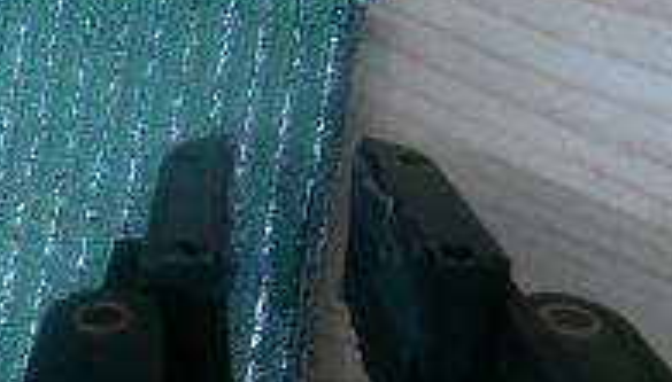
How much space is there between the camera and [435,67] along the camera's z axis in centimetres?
14.6

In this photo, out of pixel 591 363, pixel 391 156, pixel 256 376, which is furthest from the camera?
pixel 256 376

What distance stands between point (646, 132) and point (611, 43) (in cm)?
1.8

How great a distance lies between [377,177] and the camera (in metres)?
0.096

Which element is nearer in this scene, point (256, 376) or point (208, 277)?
point (208, 277)

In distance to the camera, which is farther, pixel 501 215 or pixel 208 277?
pixel 501 215

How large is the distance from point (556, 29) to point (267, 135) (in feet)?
0.195

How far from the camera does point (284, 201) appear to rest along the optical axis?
0.410 feet

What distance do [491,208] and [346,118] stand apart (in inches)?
1.21

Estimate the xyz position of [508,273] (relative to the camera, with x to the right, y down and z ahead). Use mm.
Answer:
(16, 8, 77)

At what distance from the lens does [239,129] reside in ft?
0.425

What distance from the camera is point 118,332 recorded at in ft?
0.223

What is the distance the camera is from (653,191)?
5.67 inches

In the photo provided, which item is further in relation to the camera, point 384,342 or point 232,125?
point 232,125

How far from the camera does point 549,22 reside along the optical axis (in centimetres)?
14.8

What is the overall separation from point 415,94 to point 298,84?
0.025m

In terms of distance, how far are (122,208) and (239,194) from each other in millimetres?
20

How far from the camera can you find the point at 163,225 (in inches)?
3.15

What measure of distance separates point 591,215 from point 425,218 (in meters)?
0.069

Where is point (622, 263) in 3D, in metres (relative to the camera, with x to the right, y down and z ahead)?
(0.049, 0.013, 0.142)

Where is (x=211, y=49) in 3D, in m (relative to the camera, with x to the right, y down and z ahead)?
(-0.022, -0.025, 0.131)

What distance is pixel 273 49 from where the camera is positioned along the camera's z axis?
13.2 cm

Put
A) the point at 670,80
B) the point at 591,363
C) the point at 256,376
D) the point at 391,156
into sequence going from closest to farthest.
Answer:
the point at 591,363 < the point at 391,156 < the point at 256,376 < the point at 670,80
